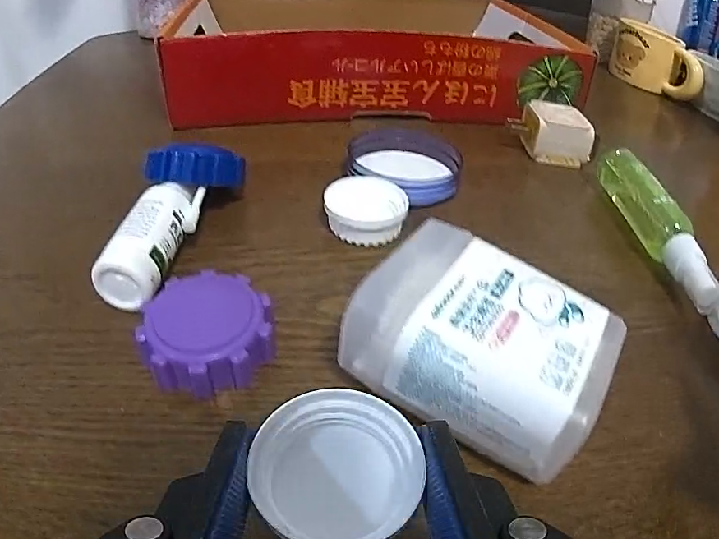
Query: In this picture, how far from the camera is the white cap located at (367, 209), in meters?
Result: approximately 0.237 m
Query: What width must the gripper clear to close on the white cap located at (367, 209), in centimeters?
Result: approximately 4.0 cm
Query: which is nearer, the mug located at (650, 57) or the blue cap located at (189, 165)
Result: the blue cap
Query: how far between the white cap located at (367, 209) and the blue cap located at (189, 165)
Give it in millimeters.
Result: approximately 89 mm
